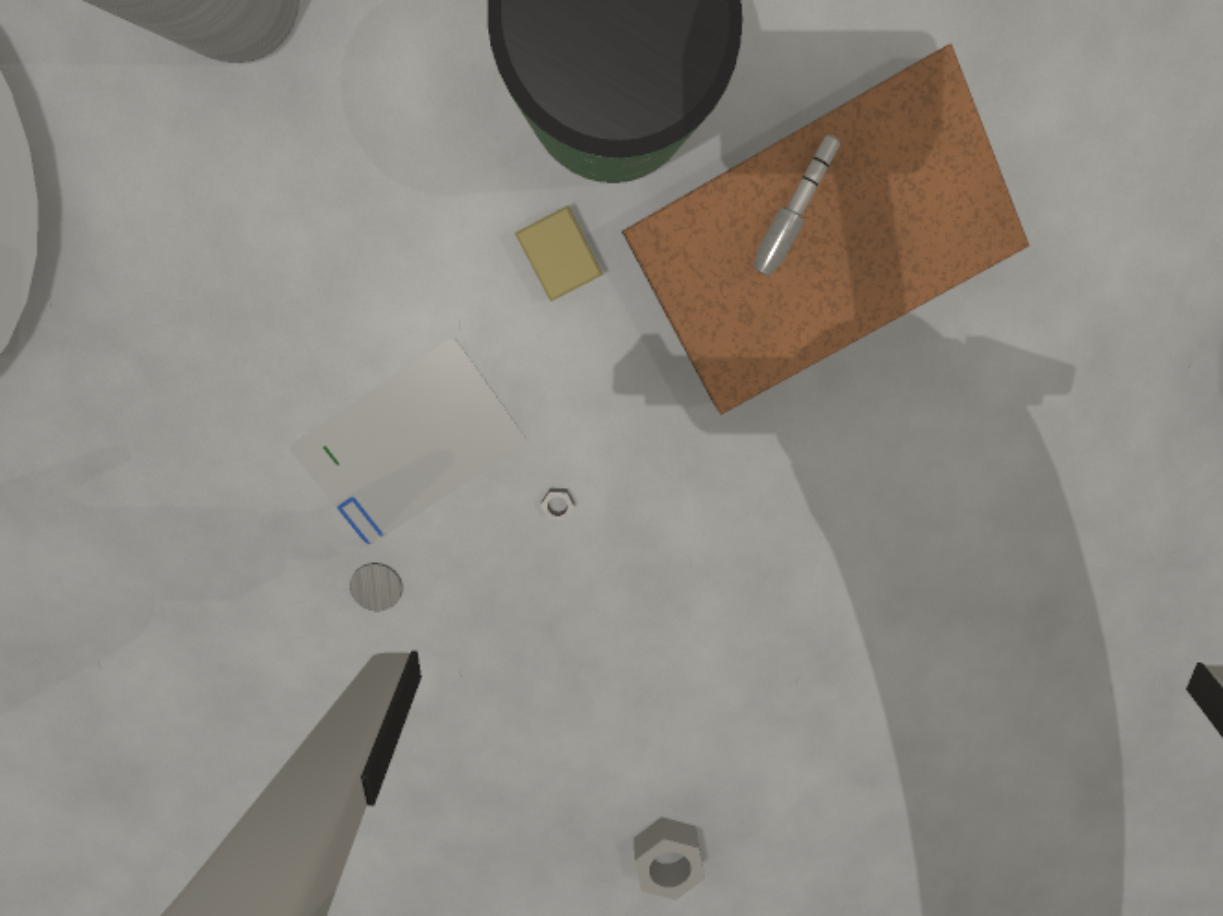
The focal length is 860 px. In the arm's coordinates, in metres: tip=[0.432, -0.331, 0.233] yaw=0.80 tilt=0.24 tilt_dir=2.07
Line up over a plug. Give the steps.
Plug: at (792, 213)
Where the gripper would land: (666, 376)
Offset right in the picture ≈ 0.042 m
Offset up in the picture ≈ 0.066 m
Picture right, in the arm's axes = (cos(yaw), sin(yaw)) = (cos(0.80), sin(0.80)) = (0.697, 0.717)
Picture up, in the arm's axes = (-sin(yaw), cos(yaw)) = (-0.717, 0.697)
Move = offset right * picture right + offset up * picture up = 0.042 * (0.697, 0.717) + 0.066 * (-0.717, 0.697) = (-0.018, 0.076) m
New position = tip + move = (0.432, -0.331) + (-0.018, 0.076) = (0.414, -0.255) m
Distance to move = sqrt((-0.018)^2 + 0.076^2) = 0.078 m
Lined up before the move (within 0.02 m)? 0.078 >= 0.02, so no
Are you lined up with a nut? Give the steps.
Nut: at (557, 513)
Where the gripper would land: (666, 376)
Offset right in the picture ≈ -0.048 m
Offset up in the picture ≈ -0.060 m
Picture right, in the arm's axes = (cos(yaw), sin(yaw)) = (cos(0.80), sin(0.80)) = (0.697, 0.717)
Picture up, in the arm's axes = (-sin(yaw), cos(yaw)) = (-0.717, 0.697)
Move = offset right * picture right + offset up * picture up = -0.048 * (0.697, 0.717) + (-0.060) * (-0.717, 0.697) = (0.010, -0.076) m
New position = tip + move = (0.432, -0.331) + (0.010, -0.076) = (0.442, -0.407) m
Distance to move = sqrt(0.010^2 + (-0.076)^2) = 0.077 m
Lined up (within 0.02 m)? 0.077 >= 0.02, so no
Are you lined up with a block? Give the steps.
Block: at (559, 252)
Where the gripper would land: (666, 376)
Offset right in the picture ≈ -0.044 m
Offset up in the picture ≈ 0.051 m
Picture right, in the arm's axes = (cos(yaw), sin(yaw)) = (cos(0.80), sin(0.80)) = (0.697, 0.717)
Picture up, in the arm's axes = (-sin(yaw), cos(yaw)) = (-0.717, 0.697)
Move = offset right * picture right + offset up * picture up = -0.044 * (0.697, 0.717) + 0.051 * (-0.717, 0.697) = (-0.067, 0.004) m
New position = tip + move = (0.432, -0.331) + (-0.067, 0.004) = (0.365, -0.327) m
Distance to move = sqrt((-0.067)^2 + 0.004^2) = 0.067 m
Lined up (within 0.02 m)? 0.067 >= 0.02, so no
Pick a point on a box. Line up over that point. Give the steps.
Box: at (853, 243)
Where the gripper would land: (666, 376)
Offset right in the picture ≈ 0.068 m
Offset up in the picture ≈ 0.056 m
Picture right, in the arm's axes = (cos(yaw), sin(yaw)) = (cos(0.80), sin(0.80)) = (0.697, 0.717)
Picture up, in the arm's axes = (-sin(yaw), cos(yaw)) = (-0.717, 0.697)
Move = offset right * picture right + offset up * picture up = 0.068 * (0.697, 0.717) + 0.056 * (-0.717, 0.697) = (0.007, 0.088) m
New position = tip + move = (0.432, -0.331) + (0.007, 0.088) = (0.439, -0.243) m
Distance to move = sqrt(0.007^2 + 0.088^2) = 0.088 m
Lined up before the move (within 0.02 m)? 0.088 >= 0.02, so no
